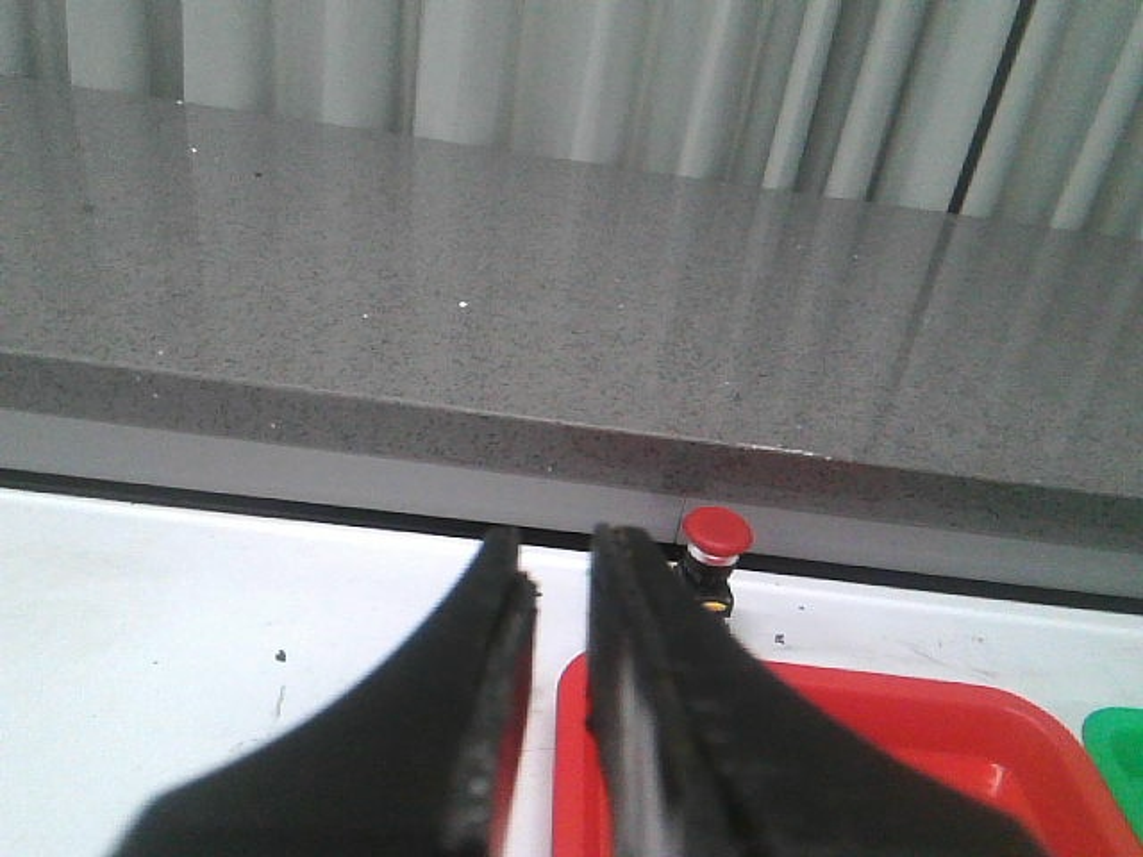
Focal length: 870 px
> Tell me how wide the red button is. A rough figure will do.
approx. 38 mm
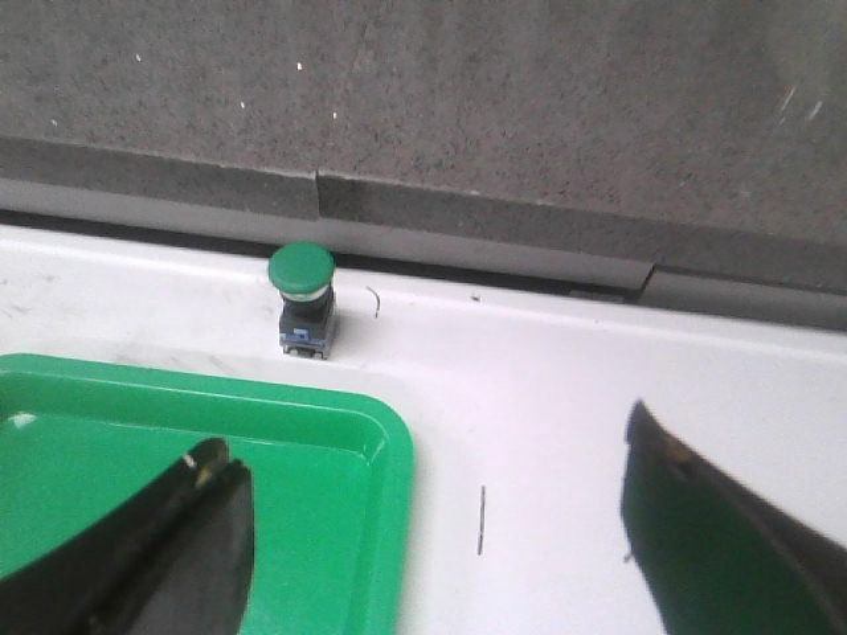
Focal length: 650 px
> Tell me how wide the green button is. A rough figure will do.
approx. 37 mm
